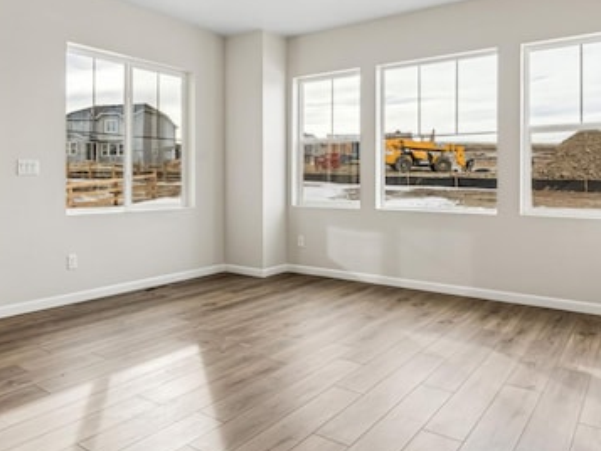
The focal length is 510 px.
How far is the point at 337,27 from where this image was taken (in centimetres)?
569

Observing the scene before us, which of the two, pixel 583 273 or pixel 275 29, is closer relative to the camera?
pixel 583 273

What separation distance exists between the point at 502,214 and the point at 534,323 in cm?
108

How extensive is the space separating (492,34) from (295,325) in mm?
3217

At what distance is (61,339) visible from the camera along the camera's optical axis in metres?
3.62

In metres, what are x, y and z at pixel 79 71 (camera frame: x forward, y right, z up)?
(4.65, -2.08, 1.46)

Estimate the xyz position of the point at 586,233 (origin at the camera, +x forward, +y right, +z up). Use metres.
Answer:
(4.41, 2.38, -0.05)

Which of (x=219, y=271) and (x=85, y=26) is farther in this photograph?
(x=219, y=271)

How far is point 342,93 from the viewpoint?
5842 mm

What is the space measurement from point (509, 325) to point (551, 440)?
6.00 ft

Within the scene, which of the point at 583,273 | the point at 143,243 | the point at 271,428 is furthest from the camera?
the point at 143,243

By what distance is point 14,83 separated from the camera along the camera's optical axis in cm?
404

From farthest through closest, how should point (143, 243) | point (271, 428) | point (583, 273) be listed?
point (143, 243) → point (583, 273) → point (271, 428)

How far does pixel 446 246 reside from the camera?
513 centimetres

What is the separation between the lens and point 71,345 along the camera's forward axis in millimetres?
3485

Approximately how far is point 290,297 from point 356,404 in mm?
2353

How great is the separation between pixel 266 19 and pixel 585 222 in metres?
3.64

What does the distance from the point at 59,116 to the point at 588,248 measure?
4662 mm

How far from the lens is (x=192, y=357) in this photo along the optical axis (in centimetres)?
330

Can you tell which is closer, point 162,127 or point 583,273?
point 583,273

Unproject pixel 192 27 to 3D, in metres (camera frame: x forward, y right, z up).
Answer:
(5.60, -1.22, 2.24)

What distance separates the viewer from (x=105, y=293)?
4.87 m

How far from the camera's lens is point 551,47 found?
4570 millimetres
